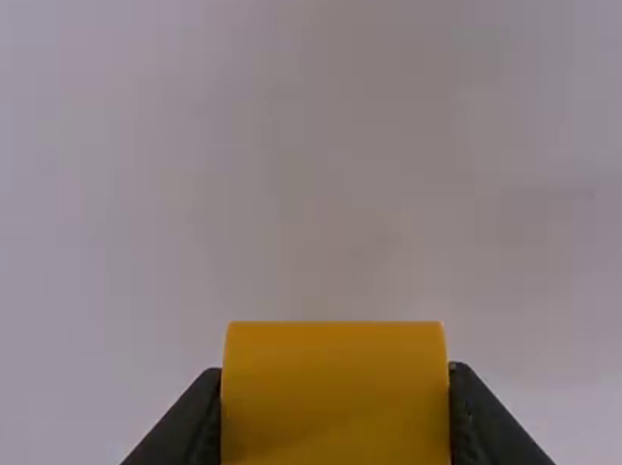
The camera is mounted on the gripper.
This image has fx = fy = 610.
<question>Say whether the yellow block at pixel (335, 421) is less than 3 centimeters from the pincer tips. (yes/no)</question>
<answer>yes</answer>
